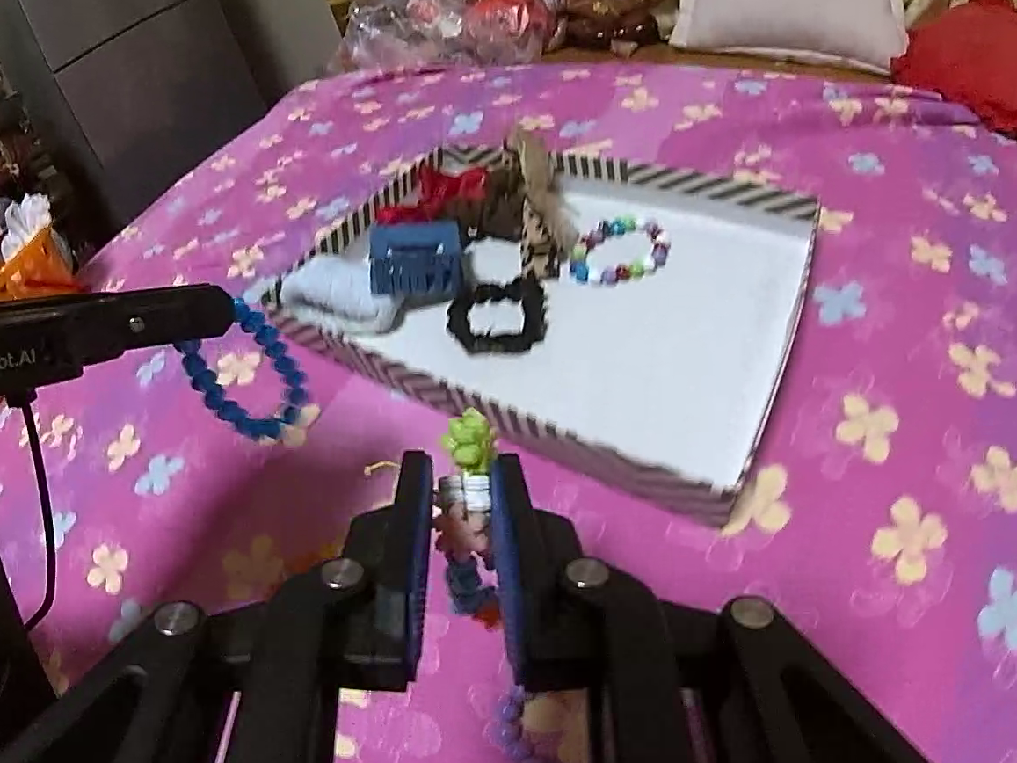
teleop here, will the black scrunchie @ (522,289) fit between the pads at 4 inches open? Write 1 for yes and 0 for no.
1

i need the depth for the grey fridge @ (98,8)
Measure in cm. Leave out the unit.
95.3

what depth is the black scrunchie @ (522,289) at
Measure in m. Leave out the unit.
0.333

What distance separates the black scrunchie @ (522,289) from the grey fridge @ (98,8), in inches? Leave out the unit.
53.8

